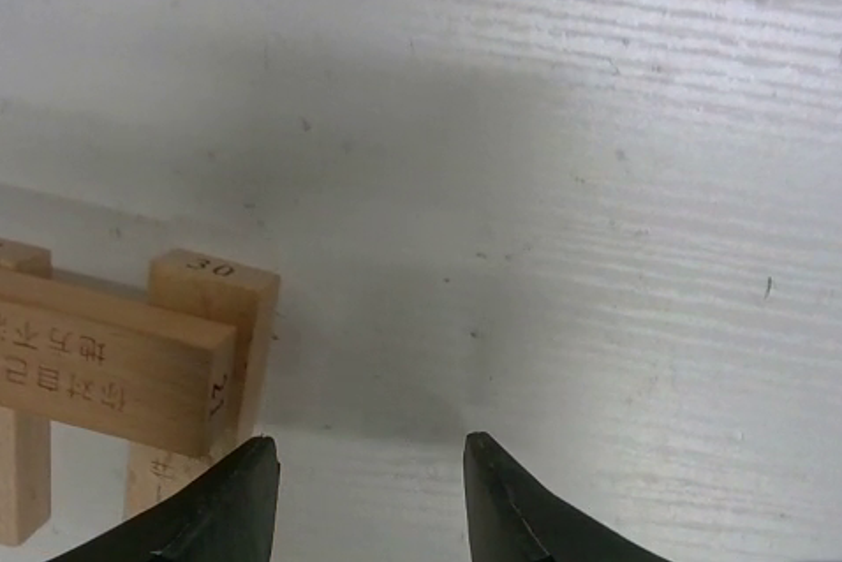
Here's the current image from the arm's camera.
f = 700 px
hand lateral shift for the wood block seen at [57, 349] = Left: 6.0 centimeters.
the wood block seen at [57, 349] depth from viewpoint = 13.4 centimeters.
